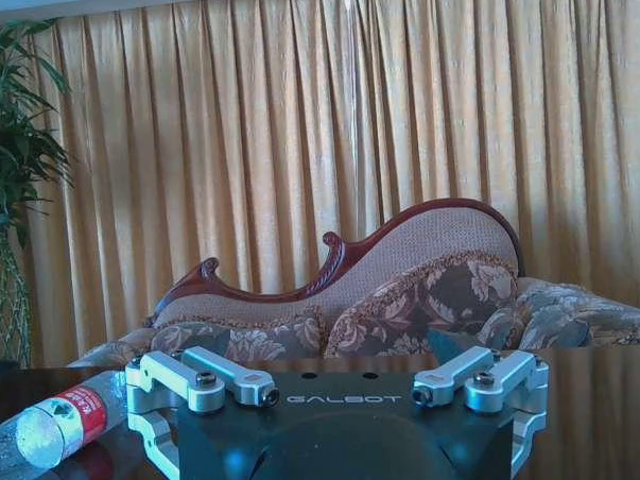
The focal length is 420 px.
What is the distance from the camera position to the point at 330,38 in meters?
2.326

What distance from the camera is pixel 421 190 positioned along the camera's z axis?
7.843 ft

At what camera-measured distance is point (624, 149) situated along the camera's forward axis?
7.462 feet

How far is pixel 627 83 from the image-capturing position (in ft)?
7.393

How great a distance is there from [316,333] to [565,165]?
67.31 inches

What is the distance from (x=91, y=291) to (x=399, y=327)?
194.8 centimetres

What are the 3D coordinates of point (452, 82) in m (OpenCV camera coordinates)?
(0.741, -0.882, 2.334)

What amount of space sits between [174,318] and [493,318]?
127.8 centimetres

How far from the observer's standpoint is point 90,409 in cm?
43.5

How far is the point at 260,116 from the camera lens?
7.804 ft

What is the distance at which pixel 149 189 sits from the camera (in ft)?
8.073

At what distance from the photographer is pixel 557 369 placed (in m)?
0.575

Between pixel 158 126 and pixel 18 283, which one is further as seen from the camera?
pixel 158 126

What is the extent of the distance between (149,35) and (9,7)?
0.706 m

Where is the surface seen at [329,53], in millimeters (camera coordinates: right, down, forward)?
(53, -1047, 2332)

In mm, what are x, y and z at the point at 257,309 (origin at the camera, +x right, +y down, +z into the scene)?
(-274, 305, 1816)

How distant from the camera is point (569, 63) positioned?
2.279m

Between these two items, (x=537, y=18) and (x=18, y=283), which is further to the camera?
(x=537, y=18)

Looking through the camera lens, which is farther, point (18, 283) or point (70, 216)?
point (70, 216)

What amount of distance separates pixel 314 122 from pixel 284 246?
0.727 meters

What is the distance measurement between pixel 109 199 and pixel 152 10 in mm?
1140
